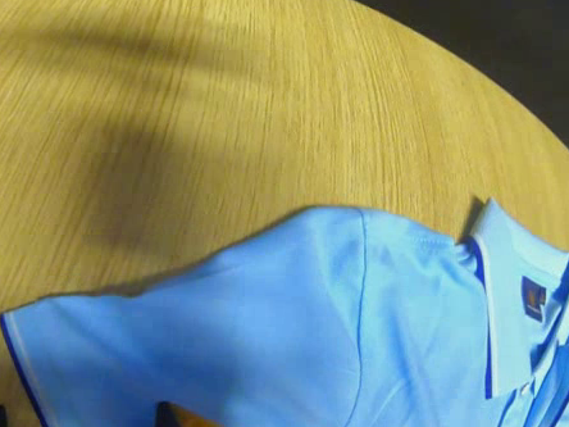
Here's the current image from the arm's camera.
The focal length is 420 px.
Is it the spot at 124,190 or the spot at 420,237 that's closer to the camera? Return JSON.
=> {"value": "spot at 124,190"}
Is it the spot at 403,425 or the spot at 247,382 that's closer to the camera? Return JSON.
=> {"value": "spot at 247,382"}
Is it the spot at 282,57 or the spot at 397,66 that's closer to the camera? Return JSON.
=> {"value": "spot at 282,57"}
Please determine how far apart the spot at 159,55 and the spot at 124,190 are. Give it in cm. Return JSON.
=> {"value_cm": 8.5}
